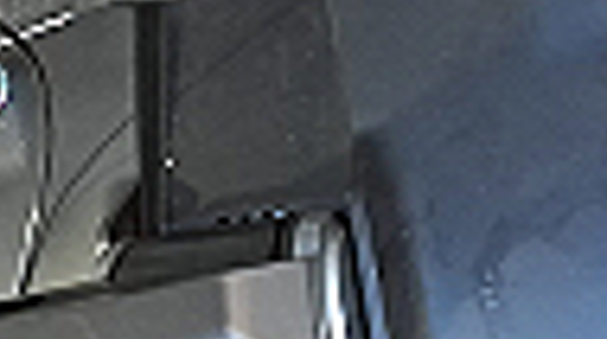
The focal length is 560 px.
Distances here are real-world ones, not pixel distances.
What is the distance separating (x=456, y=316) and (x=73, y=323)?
287 millimetres

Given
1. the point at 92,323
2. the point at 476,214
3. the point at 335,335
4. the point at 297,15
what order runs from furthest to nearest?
the point at 297,15, the point at 476,214, the point at 335,335, the point at 92,323

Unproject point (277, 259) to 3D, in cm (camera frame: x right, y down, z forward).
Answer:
(-1.6, 5.5, 34.3)

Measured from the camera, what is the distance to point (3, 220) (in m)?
0.526

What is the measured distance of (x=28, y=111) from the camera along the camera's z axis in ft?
1.772

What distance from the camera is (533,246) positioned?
1.255ft

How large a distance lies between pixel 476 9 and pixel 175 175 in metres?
0.286

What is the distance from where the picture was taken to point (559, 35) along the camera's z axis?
0.400m

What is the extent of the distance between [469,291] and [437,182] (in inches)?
3.01

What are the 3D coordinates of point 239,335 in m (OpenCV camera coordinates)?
(-0.030, 0.077, 0.259)

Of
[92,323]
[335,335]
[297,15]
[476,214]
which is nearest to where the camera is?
[92,323]

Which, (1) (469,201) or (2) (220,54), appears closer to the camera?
(1) (469,201)

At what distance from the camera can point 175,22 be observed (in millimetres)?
559

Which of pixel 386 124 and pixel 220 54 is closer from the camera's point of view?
pixel 386 124

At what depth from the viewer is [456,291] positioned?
391mm

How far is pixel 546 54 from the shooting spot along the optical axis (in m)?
0.401

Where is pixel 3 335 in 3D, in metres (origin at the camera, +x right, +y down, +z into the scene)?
(-0.078, 0.043, 0.139)

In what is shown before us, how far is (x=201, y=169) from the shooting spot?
0.498 meters

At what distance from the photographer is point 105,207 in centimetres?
48.9

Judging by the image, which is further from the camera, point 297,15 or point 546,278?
point 297,15

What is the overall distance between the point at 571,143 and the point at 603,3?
0.329 ft

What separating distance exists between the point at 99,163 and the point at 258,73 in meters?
0.169

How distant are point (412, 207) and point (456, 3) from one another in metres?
0.158
